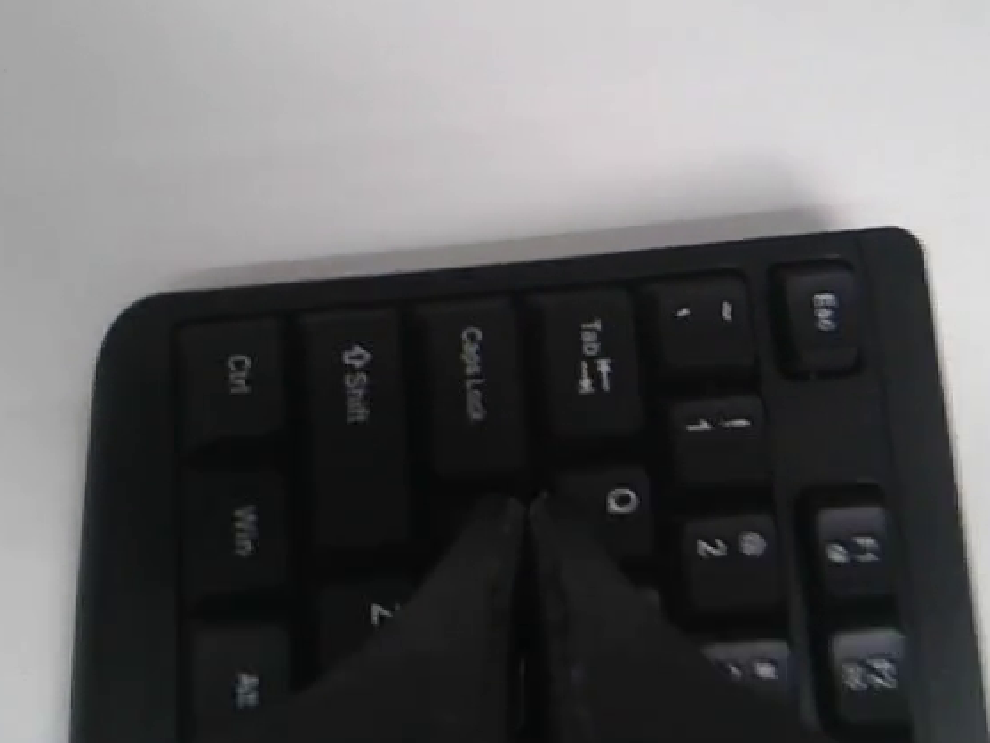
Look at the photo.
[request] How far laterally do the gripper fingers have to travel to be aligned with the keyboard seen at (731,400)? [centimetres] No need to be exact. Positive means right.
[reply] +3
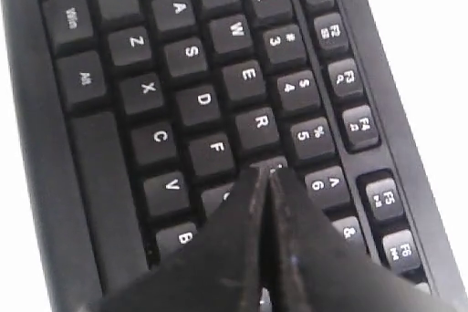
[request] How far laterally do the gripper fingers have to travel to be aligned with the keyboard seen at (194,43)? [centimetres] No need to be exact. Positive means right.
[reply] -3
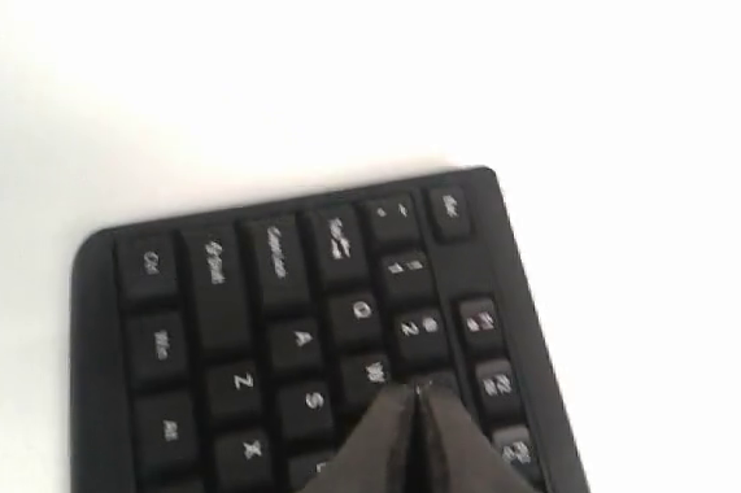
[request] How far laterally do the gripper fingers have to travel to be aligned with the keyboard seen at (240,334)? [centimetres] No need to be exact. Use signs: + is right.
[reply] -5
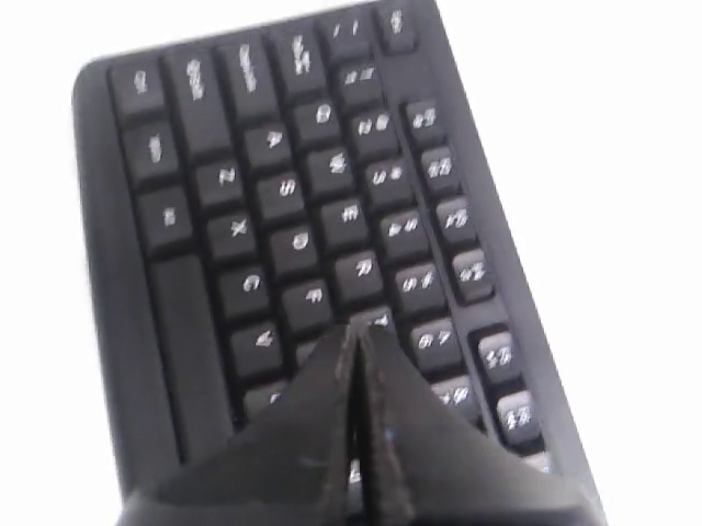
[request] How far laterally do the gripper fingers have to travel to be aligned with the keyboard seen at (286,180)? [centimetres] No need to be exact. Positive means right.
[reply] -2
